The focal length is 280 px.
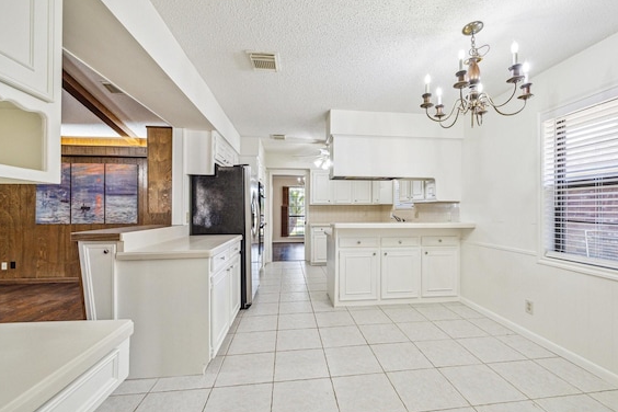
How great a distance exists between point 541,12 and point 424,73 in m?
0.89

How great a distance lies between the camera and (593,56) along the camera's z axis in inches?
76.5

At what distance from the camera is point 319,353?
229 centimetres

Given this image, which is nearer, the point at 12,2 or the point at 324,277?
the point at 12,2

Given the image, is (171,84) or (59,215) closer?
(171,84)

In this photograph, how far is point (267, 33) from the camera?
192 centimetres

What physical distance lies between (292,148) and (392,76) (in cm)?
331

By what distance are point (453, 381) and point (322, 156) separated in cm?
377

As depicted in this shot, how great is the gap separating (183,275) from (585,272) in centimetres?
300

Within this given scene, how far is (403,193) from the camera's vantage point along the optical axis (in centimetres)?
479

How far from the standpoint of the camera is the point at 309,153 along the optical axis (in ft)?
19.1

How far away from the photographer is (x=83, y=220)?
15.2 ft

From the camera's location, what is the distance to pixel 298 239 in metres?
9.92

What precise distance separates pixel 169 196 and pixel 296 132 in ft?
7.16

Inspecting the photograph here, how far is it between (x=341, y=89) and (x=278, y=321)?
2.50 meters

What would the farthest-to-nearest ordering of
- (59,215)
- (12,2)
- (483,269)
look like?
(59,215), (483,269), (12,2)

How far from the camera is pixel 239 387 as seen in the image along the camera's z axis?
190 centimetres

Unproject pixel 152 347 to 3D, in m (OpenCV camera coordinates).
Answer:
(-1.11, 1.02, 2.04)

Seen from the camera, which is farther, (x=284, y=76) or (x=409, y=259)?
(x=409, y=259)

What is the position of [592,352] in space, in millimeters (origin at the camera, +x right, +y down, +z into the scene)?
(2095, 1080, 1953)

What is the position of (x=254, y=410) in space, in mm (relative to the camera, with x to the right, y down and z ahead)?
(-320, 1226, 1684)

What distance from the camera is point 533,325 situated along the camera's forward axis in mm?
2417

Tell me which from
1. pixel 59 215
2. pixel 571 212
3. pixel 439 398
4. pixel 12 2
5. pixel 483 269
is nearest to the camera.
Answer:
pixel 12 2
